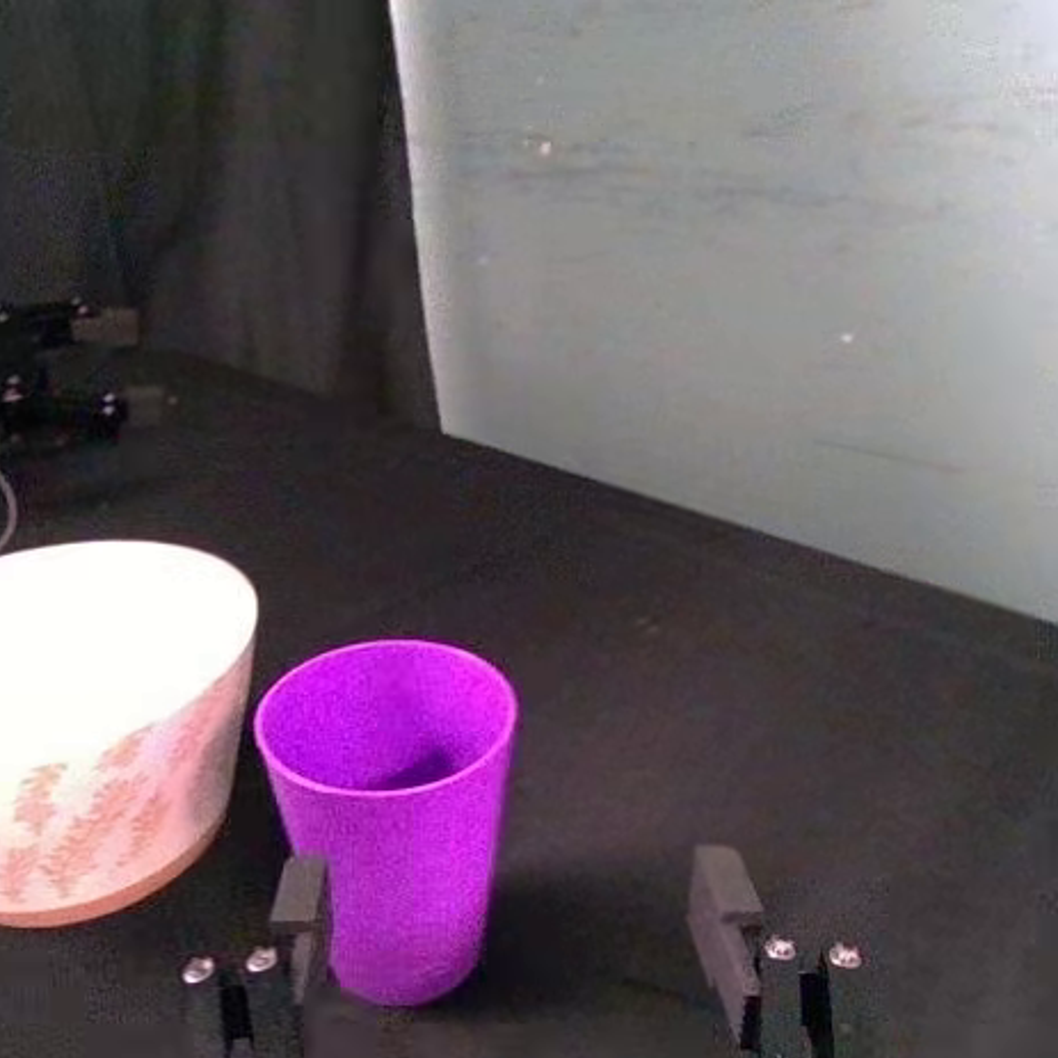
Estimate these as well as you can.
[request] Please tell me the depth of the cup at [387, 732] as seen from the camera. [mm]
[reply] 254
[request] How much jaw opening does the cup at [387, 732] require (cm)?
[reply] 5.1
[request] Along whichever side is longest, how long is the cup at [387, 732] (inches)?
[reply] 3.7
